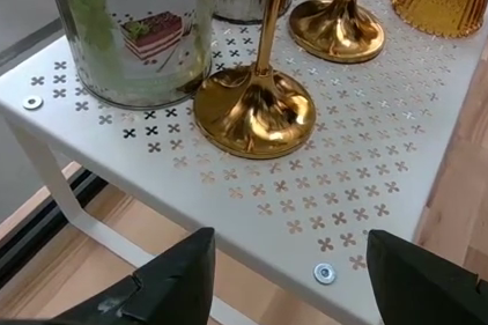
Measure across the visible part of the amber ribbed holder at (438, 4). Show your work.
True size ≈ 6.4 cm
Opposite edges: (393, 7), (486, 7)
Size in the image = 486 − 393 = 93 px
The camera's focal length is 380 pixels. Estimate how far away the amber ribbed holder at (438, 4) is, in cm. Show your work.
Depth = focal length × true size / size in the image = 380 × 6.4 / 93 = 26.2 cm
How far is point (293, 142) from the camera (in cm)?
19.6
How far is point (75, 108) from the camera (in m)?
0.20
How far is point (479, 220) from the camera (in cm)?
38.0
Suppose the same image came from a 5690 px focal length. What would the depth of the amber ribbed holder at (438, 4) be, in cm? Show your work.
Depth = focal length × true size / size in the image = 5690 × 6.4 / 93 = 391.6 cm
